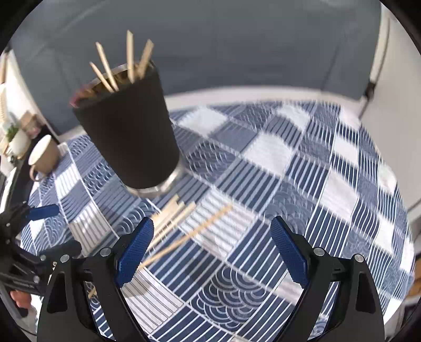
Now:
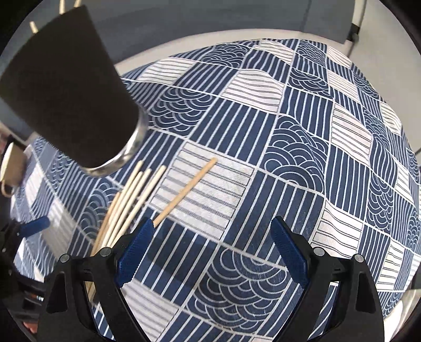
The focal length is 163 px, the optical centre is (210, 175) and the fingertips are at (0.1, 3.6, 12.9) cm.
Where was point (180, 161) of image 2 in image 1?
[206, 201]
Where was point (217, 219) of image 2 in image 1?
[225, 245]
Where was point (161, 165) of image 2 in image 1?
[192, 201]
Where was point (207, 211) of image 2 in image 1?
[219, 239]
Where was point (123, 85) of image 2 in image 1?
[172, 130]
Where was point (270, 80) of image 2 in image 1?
[282, 148]
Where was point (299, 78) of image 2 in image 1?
[307, 146]
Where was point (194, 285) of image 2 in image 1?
[200, 287]
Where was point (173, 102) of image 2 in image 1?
[206, 153]
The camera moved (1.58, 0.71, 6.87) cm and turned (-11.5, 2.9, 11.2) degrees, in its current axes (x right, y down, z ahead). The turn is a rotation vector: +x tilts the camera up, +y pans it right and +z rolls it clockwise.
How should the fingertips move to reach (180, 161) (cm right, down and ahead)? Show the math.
In image 1: (206, 201)
Lens distortion: small
With the camera's turn undone = (206, 201) rotated by (11.5, -2.9, -11.2) degrees = (200, 169)
Disparity in x = 200 − 180 = 20 px
Pixels from centre = 200 − 210 = -10 px
Depth = (focal length × move right − pixels from centre × move ahead) ÷ disparity = (163 × 1.58 − (-10) × 6.87) ÷ 20 = (257.54 − (-68.7)) ÷ 20 = 326.24 ÷ 20 = 16.3 cm
Right of the camera = (x − centre x) × depth ÷ focal length = (180 − 210) × 16.3 ÷ 163 = -3.0 cm
Down from the camera = (y − centre y) × depth ÷ focal length = (161 − 175) × 16.3 ÷ 163 = -1.4 cm
Offset = (right, down, depth) − fingertips = (-3.0, -1.4, 16.3) − (0.1, 3.6, 12.9) = (-3.1, -5.0, 3.4) cm
Would closing now pinch that exact spot? no
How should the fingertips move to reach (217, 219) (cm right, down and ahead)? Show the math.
In image 1: (225, 245)
Lens distortion: too large to triangulate
Depth ≈ 13.3 cm
Right of the camera = (x − centre x) × depth ÷ focal length = (217 − 210) × 13.3 ÷ 163 = 0.6 cm
Down from the camera = (y − centre y) × depth ÷ focal length = (219 − 175) × 13.3 ÷ 163 = 3.6 cm
Offset = (right, down, depth) − fingertips = (0.6, 3.6, 13.3) − (0.1, 3.6, 12.9) = (0.5, 0.0, 0.4) cm
Would closing now pinch that exact spot? yes
